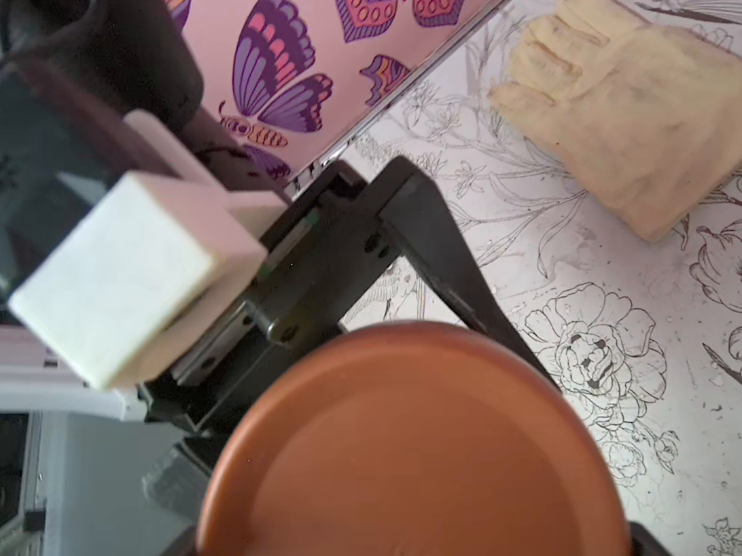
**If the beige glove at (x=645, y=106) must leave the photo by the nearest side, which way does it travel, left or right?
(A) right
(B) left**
(A)

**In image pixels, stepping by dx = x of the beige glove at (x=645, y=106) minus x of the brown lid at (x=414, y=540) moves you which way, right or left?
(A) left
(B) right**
(B)

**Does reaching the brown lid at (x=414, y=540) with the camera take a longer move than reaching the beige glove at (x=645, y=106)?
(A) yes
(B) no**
(B)

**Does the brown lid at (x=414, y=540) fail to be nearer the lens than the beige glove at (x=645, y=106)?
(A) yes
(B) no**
(B)

